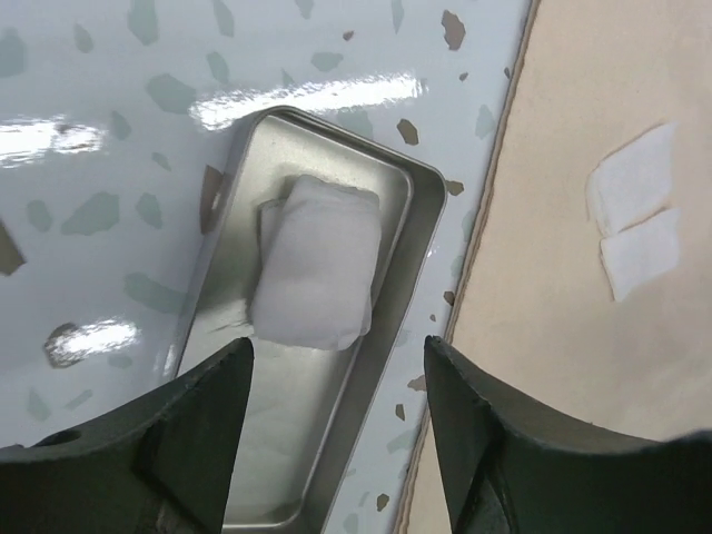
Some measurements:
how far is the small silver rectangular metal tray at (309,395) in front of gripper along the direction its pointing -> Looks like 17 mm.
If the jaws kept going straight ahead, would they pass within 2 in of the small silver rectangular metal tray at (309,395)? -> Nope
